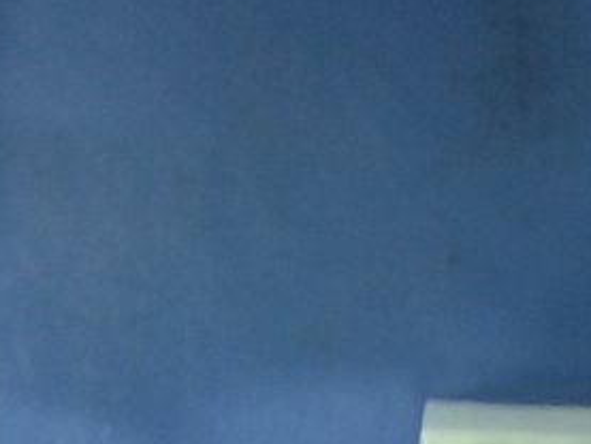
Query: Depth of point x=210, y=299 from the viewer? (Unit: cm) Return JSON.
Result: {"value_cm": 21.2}
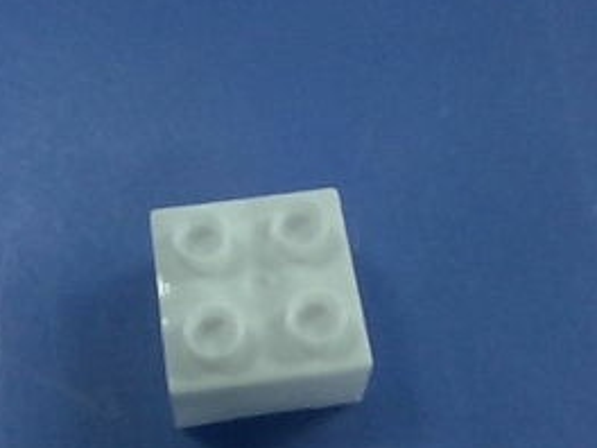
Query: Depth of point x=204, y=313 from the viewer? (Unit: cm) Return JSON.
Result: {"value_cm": 16.5}
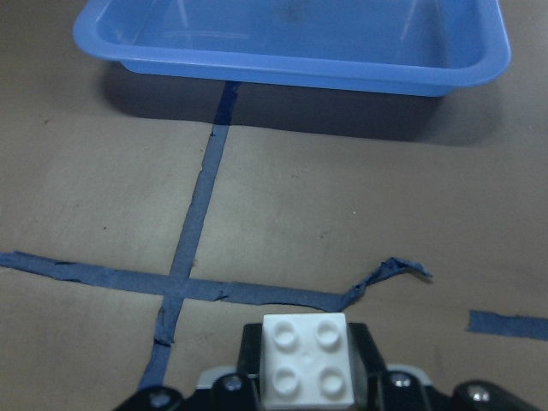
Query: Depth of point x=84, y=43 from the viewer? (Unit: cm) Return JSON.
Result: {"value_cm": 23.8}
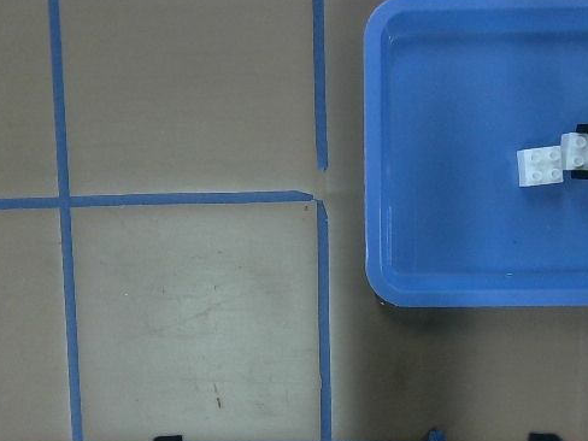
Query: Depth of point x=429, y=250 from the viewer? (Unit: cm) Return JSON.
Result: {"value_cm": 51.4}
